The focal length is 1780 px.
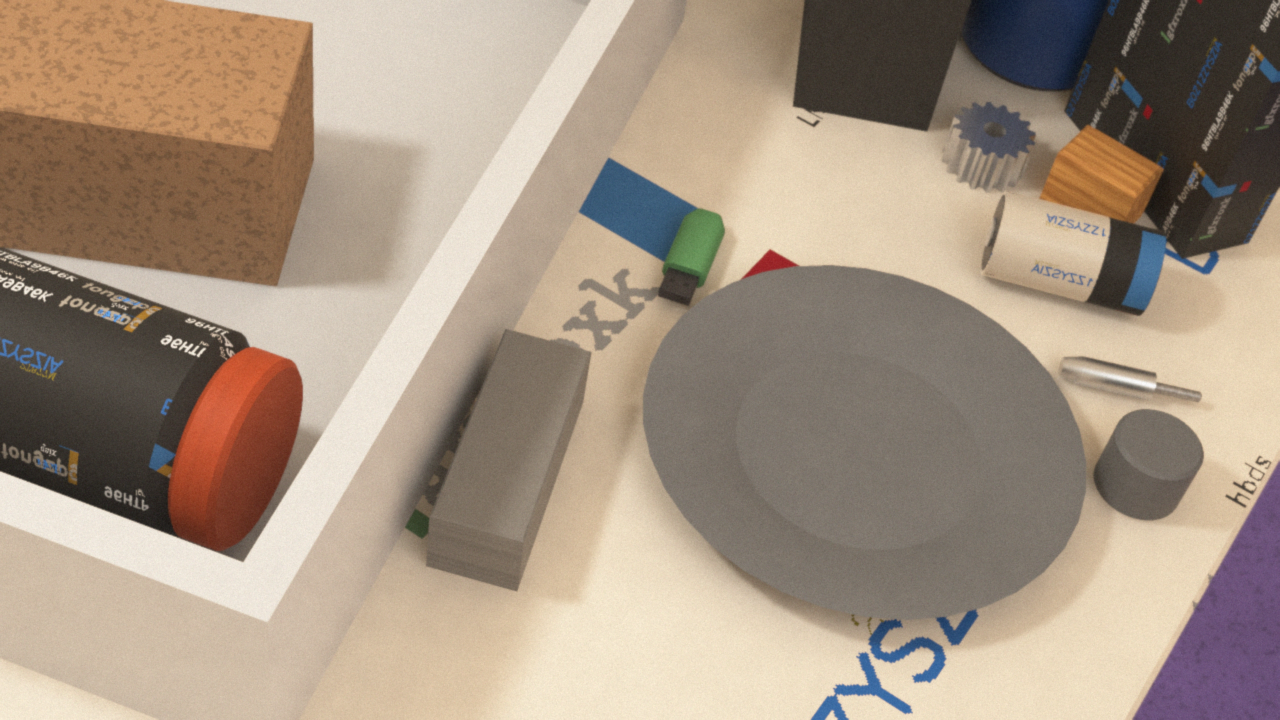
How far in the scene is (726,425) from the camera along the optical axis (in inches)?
23.89

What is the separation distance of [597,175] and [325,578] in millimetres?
243

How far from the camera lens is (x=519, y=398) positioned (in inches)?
22.60

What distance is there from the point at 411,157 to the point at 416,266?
0.057 metres

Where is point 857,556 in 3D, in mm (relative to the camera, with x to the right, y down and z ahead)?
(70, 64, 577)

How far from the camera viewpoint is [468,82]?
71.0 centimetres

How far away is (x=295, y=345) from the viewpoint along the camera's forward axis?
0.609 m

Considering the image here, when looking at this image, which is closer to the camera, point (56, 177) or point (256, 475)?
point (256, 475)

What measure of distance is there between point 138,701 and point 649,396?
0.630 feet

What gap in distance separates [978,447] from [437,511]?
19.5 centimetres

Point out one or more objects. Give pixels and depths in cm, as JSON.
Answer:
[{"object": "plug", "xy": [1119, 379], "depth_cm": 64.1}]

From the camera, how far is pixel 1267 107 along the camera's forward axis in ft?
2.110

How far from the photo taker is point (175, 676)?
49.2 cm

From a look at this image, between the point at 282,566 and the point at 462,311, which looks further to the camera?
the point at 462,311

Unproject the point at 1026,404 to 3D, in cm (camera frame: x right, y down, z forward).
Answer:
(13.5, 1.6, 62.3)

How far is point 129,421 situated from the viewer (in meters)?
0.506

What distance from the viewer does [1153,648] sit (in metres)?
0.576

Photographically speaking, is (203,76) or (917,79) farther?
(917,79)
